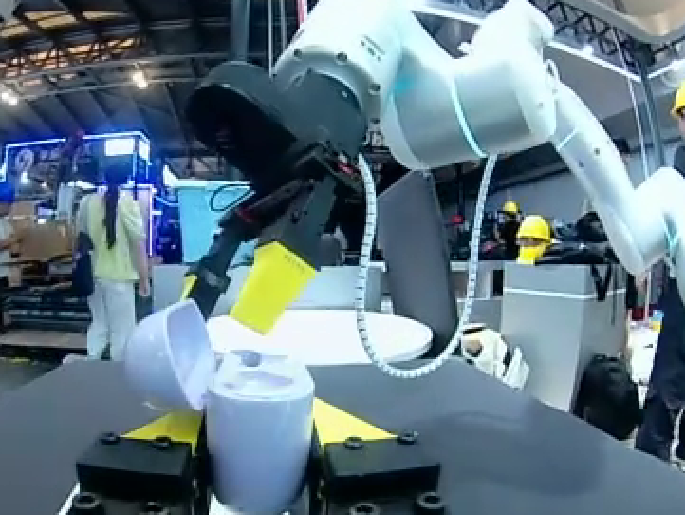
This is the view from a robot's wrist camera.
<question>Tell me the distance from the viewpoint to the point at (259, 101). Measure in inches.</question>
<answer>8.7 inches.</answer>
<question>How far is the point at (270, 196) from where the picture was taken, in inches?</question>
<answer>9.7 inches.</answer>
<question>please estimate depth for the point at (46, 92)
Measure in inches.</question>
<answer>175.9 inches.</answer>
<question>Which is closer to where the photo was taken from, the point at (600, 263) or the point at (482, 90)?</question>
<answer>The point at (482, 90).</answer>
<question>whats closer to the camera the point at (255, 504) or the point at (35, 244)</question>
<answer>The point at (255, 504).</answer>
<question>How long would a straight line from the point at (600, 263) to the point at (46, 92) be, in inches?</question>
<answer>269.9 inches.</answer>
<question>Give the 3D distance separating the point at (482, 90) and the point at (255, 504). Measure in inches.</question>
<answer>13.2 inches.</answer>
